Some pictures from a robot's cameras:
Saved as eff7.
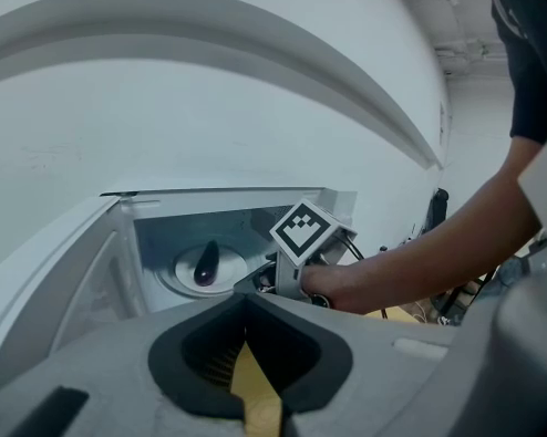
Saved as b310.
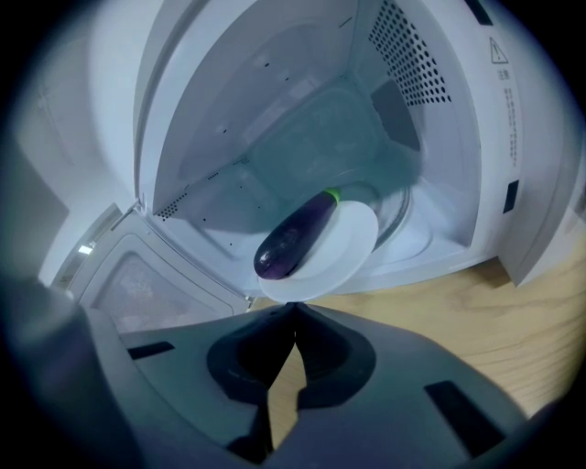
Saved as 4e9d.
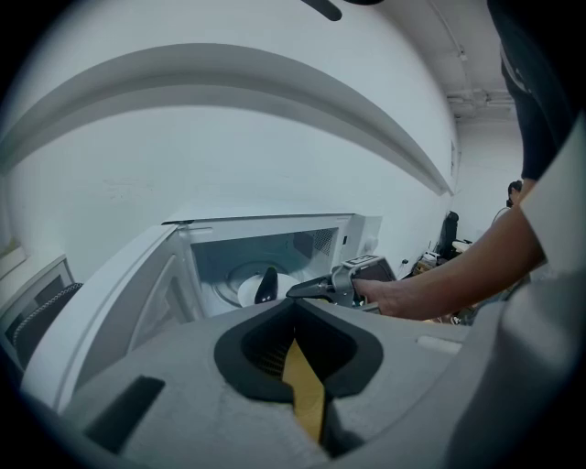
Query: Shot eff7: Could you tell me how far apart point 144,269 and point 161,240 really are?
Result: approx 11.3 cm
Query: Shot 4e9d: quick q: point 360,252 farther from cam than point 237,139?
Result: nope
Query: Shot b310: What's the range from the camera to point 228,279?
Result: Around 20.7 cm.
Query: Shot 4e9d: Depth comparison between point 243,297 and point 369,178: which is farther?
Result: Point 369,178 is farther.
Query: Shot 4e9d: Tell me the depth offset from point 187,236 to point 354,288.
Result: Point 354,288 is 2.9 cm farther back.
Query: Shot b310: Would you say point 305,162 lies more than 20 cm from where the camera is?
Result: yep
